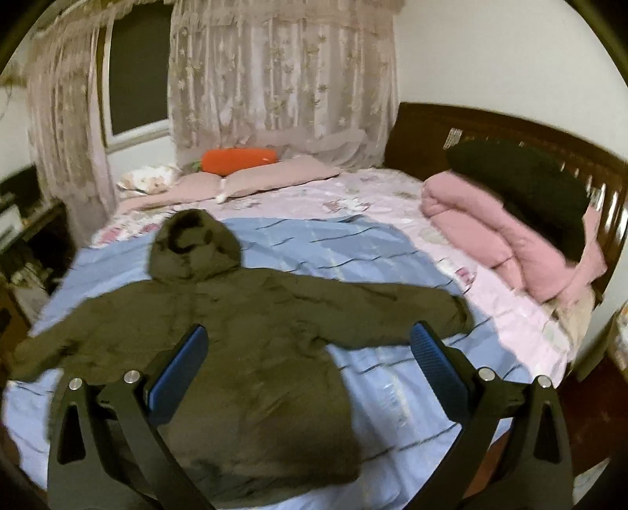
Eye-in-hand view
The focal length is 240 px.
Input: What's the depth to the folded pink quilt at (502, 239) (inches)? Round it. Return JSON.
Output: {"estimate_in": 22}
Input: From where this photo was taken, how far away is the wooden headboard at (432, 125) (inches)? Round it. Return JSON.
Output: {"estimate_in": 51}
Input: distance camera pixel (167, 93)
I need it in inches. Round it. Return JSON.
Output: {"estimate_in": 46}
